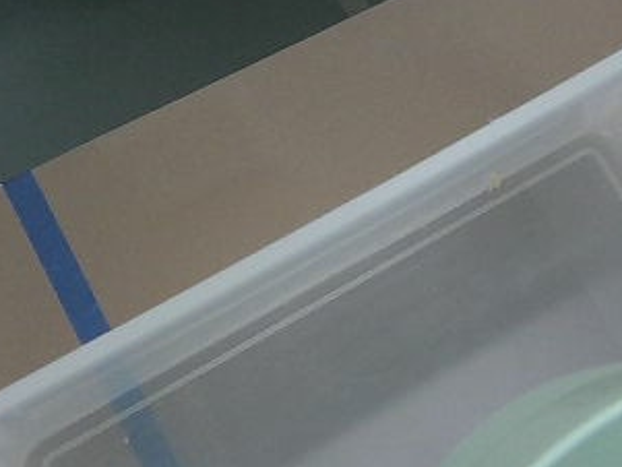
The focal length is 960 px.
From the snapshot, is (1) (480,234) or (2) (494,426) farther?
(1) (480,234)

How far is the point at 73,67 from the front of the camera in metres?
1.174

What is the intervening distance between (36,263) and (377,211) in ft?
0.439

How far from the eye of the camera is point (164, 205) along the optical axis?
31.1cm

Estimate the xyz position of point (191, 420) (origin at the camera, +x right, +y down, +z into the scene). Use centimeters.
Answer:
(-3.7, 5.7, 29.8)

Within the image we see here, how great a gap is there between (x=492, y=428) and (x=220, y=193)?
0.492 ft

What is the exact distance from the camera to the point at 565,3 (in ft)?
1.110

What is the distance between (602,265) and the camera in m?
0.321

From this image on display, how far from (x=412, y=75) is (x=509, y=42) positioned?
37 mm

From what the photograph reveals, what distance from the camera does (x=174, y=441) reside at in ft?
0.972

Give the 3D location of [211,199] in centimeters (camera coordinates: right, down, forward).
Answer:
(-3.2, -1.1, 31.3)

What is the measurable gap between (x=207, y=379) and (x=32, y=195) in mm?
81

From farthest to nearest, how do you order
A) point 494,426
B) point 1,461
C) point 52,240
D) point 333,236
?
1. point 52,240
2. point 1,461
3. point 333,236
4. point 494,426

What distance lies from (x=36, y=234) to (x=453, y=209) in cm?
13.5

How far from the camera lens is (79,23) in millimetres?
1184

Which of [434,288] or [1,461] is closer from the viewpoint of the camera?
[1,461]

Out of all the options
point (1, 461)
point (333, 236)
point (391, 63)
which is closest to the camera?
point (333, 236)

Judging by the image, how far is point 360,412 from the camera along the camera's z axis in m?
0.305

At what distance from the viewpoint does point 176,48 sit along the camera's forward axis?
3.924 feet

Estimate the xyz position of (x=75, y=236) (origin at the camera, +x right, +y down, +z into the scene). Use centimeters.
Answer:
(-7.5, 0.1, 30.6)

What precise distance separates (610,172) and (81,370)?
19.7cm

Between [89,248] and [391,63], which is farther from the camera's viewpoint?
[391,63]

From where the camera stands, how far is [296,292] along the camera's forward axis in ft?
0.994
